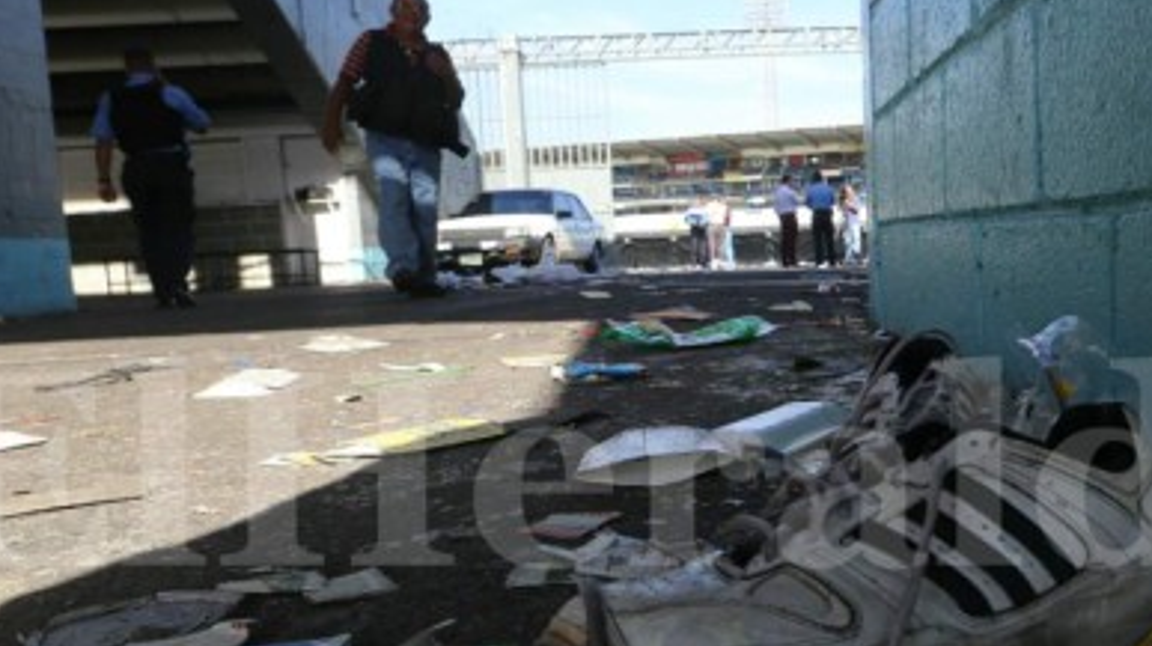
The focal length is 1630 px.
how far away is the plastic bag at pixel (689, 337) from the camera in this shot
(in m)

2.375m

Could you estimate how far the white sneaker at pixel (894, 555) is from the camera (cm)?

75.6cm

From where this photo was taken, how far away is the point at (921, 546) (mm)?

743mm

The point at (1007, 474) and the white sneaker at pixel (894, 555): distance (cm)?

6.7cm

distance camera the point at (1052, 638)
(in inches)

29.7in

